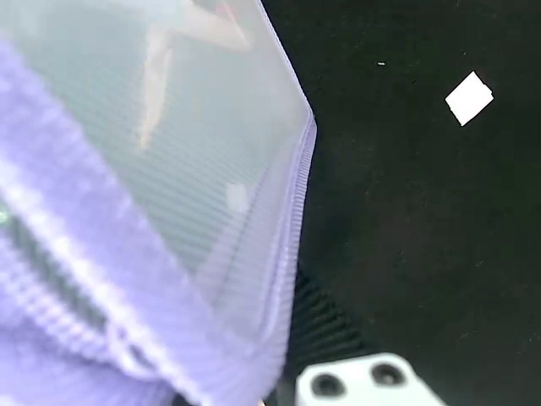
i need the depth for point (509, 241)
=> 26.1 cm
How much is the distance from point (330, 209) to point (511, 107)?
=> 12.7 cm
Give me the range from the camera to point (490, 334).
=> 28.0 cm
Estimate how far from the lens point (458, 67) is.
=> 23.1 cm
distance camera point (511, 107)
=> 23.7 cm
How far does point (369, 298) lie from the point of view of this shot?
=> 27.2 cm
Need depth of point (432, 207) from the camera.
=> 25.5 cm
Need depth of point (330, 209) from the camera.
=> 25.5 cm
